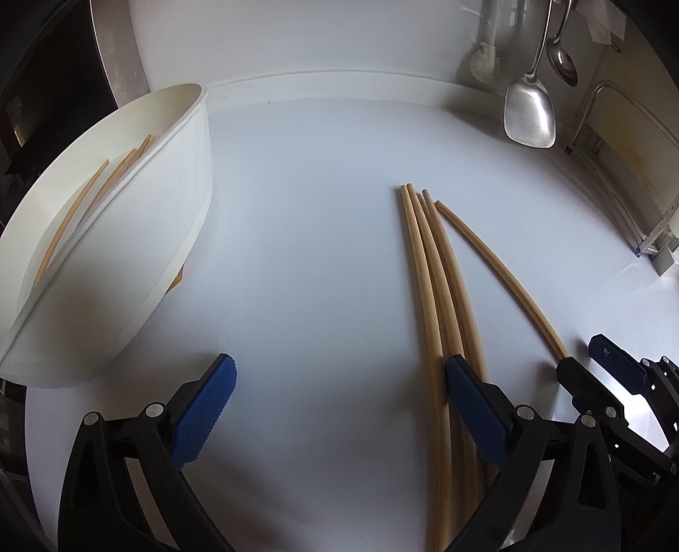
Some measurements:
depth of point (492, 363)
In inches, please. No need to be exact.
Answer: 4
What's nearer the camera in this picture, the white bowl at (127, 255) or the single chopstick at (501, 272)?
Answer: white bowl
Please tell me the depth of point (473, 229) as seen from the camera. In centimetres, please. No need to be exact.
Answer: 16
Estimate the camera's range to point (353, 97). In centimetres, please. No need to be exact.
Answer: 28
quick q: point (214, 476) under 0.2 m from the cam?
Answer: yes
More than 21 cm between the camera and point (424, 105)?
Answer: yes
